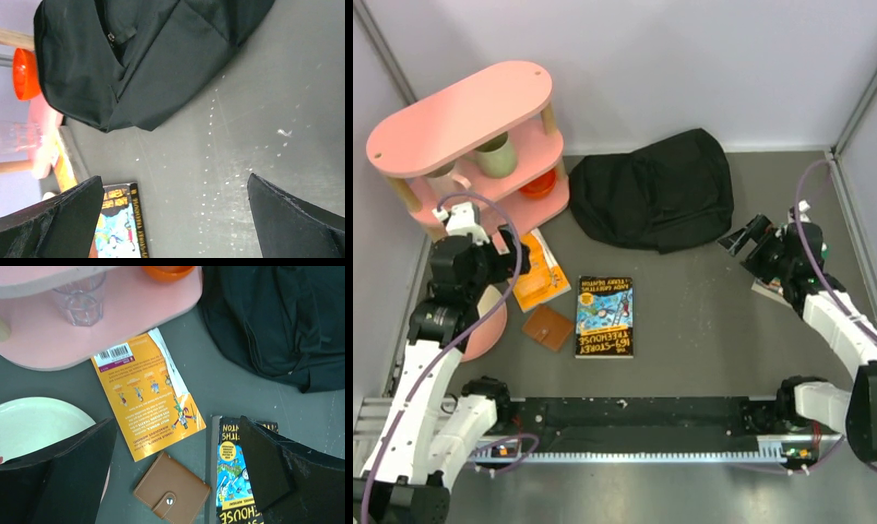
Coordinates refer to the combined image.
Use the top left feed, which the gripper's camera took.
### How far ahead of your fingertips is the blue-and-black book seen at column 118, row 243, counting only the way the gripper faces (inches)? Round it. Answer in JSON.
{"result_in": 2}

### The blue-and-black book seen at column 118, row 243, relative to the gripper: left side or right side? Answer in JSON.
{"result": "left"}

